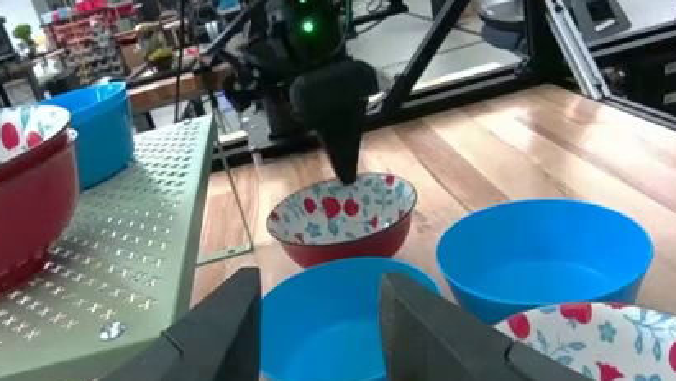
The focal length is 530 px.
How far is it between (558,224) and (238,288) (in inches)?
13.21

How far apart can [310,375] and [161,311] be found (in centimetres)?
17.1

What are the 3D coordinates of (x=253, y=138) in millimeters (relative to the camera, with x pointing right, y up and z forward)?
(-126, 76, 776)

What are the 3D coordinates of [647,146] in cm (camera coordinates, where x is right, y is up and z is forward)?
(29.4, 4.1, 54.1)

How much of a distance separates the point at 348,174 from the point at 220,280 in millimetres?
153

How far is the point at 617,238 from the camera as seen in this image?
34.8cm

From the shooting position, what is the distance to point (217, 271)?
1.643ft

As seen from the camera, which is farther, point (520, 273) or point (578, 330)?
point (520, 273)

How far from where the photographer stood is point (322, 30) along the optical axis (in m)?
0.40

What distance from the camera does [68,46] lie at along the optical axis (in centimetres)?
322.3

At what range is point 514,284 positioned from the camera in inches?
14.95

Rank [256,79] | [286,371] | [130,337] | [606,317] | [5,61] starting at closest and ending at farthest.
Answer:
[130,337], [606,317], [286,371], [256,79], [5,61]

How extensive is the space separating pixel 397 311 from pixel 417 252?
367mm

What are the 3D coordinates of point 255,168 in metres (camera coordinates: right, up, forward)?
(-0.119, 0.031, 0.744)

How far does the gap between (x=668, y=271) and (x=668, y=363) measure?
139 millimetres

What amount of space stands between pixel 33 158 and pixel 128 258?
0.207ft

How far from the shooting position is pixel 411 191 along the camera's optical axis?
1.407 feet

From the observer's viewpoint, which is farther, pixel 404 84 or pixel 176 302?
pixel 404 84

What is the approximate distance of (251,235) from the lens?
0.56m

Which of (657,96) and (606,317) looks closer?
(606,317)

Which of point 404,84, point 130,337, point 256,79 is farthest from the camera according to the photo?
point 404,84

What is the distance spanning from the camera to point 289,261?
48.7 centimetres

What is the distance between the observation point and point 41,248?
24.9 cm
